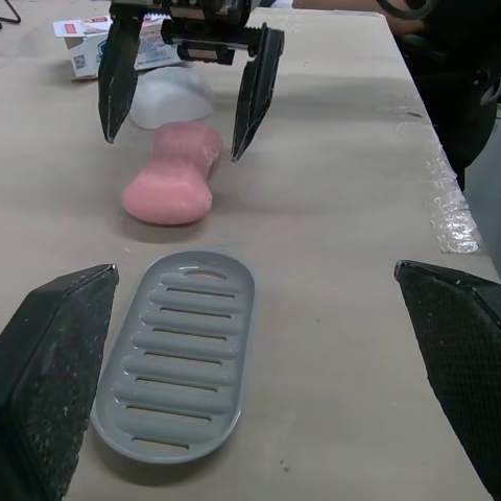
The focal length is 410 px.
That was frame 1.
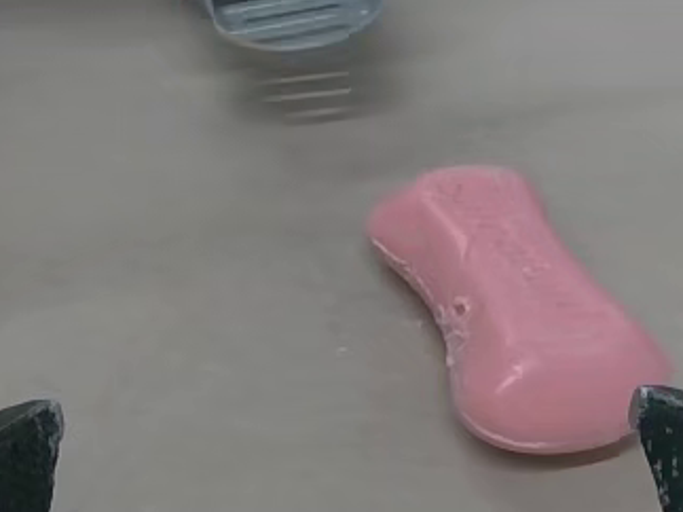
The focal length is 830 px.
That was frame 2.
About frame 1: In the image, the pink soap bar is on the left.
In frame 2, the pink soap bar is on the right.
